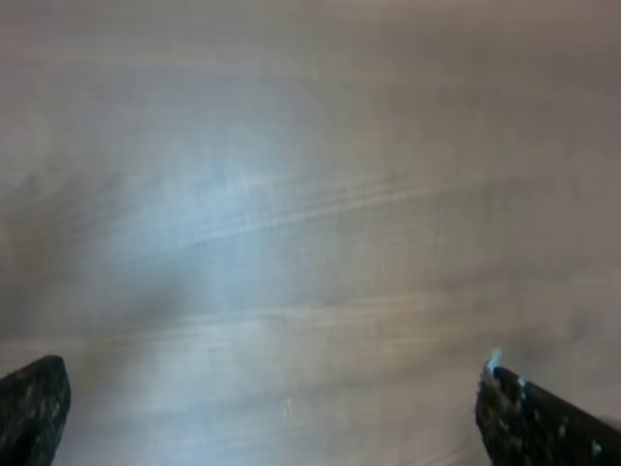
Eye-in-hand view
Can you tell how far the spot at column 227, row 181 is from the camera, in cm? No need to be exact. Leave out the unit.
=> 36
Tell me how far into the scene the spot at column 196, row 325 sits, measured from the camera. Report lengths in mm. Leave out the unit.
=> 345
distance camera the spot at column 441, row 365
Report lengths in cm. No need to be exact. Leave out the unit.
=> 44
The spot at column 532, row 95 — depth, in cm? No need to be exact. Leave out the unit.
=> 52
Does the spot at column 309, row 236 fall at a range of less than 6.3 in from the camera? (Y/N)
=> N
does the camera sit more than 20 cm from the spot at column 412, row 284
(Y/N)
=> Y
